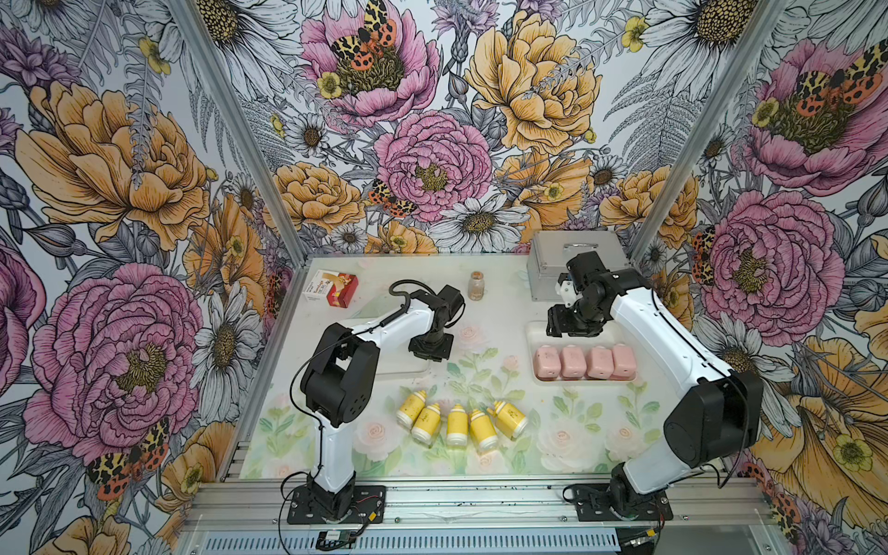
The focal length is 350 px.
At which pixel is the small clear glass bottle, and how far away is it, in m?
(476, 280), 1.055 m
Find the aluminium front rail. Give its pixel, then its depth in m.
(477, 502), 0.773 m
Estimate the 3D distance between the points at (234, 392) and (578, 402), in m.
0.89
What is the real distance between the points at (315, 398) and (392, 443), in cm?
37.7
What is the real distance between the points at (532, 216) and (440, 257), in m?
0.35
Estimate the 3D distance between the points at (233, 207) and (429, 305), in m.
0.61
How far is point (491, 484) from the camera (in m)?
0.79
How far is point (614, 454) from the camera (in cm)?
82.5
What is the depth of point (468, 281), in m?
1.09
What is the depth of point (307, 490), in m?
0.67
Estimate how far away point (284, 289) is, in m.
1.20
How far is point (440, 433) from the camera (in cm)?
85.1
